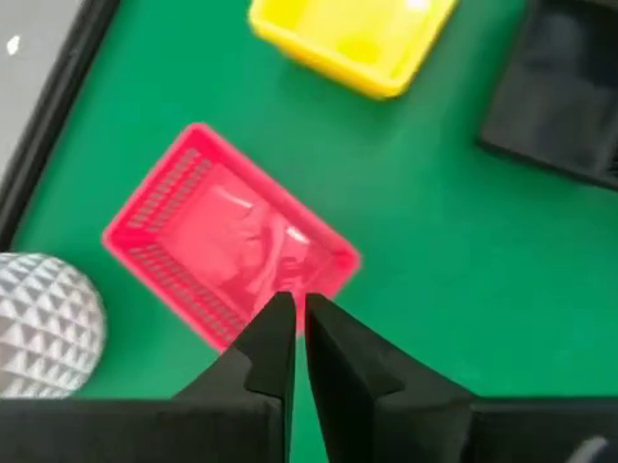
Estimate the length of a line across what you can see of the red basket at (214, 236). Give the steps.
Real size ~ 11.4 cm
Edges: (176, 312), (281, 187)
Apparent size = sqrt((281 - 176)**2 + (312 - 187)**2) = 163 px
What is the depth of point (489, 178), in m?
0.311
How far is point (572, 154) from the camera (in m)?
0.299
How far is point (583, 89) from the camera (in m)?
0.300
